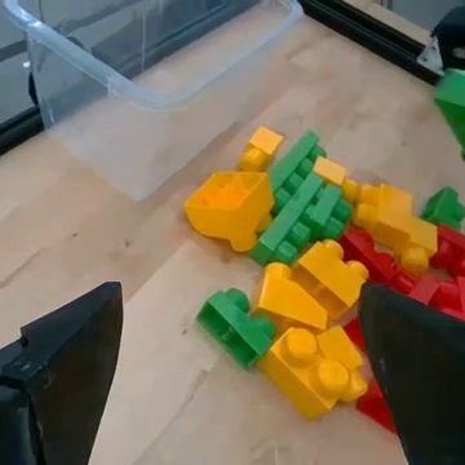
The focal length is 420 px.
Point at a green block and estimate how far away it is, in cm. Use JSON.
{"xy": [244, 335], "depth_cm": 34.3}
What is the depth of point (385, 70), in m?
0.686
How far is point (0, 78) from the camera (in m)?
1.762
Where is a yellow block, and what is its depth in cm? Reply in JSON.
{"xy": [265, 141], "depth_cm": 48.2}
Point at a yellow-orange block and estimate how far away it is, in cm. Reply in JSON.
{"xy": [227, 207], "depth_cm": 39.5}
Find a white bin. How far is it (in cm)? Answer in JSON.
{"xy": [150, 66], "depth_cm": 56.5}
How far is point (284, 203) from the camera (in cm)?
44.2
